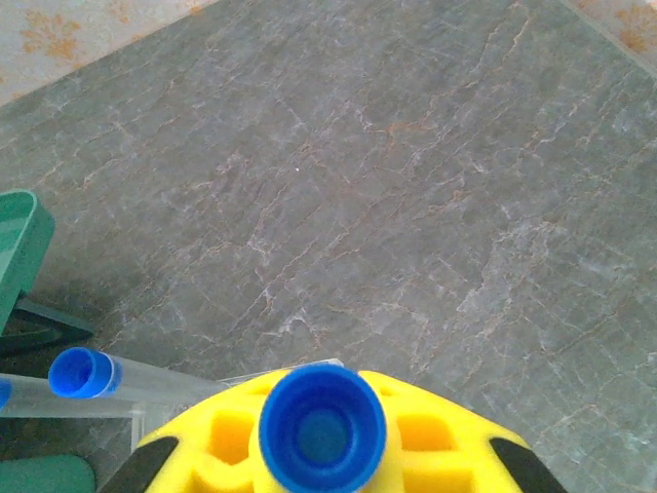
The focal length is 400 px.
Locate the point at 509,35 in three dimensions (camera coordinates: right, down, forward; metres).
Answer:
(0.163, -0.192, 0.367)

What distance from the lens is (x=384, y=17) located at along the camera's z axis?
0.399 meters

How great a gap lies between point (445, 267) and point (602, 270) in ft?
0.347

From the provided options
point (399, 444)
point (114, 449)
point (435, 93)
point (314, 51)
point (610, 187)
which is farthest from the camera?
point (314, 51)

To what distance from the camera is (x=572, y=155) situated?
1.022ft

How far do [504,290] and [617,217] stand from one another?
0.330 feet

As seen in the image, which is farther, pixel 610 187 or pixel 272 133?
pixel 272 133

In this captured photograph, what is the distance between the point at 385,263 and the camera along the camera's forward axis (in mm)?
300

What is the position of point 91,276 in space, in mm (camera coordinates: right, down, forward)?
(-201, 28, 332)

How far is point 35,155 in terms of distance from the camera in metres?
0.395

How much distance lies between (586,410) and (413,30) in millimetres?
349

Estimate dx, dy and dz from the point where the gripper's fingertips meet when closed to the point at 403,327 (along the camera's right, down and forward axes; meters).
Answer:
(0.049, 0.023, 0.186)

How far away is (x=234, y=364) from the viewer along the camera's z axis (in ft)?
0.941

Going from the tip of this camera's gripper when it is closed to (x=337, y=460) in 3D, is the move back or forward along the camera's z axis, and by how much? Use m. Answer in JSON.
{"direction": "back", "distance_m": 0.034}

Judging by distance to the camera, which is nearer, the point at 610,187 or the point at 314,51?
the point at 610,187

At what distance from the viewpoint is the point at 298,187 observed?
1.103ft

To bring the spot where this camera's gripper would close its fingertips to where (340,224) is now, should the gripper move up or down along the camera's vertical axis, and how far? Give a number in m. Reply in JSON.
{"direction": "up", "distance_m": 0.050}

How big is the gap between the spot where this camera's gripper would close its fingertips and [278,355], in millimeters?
200

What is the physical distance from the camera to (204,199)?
0.345 meters

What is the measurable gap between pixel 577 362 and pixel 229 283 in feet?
0.813

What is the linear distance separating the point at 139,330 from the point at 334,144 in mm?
218

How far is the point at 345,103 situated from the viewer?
36.3cm

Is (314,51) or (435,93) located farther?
(314,51)

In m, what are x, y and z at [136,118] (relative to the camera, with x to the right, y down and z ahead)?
(-0.195, -0.123, 0.394)

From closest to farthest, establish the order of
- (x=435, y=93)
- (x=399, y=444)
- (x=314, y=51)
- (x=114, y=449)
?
(x=399, y=444) < (x=114, y=449) < (x=435, y=93) < (x=314, y=51)

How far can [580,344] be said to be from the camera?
0.259 metres

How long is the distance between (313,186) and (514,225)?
0.159 m
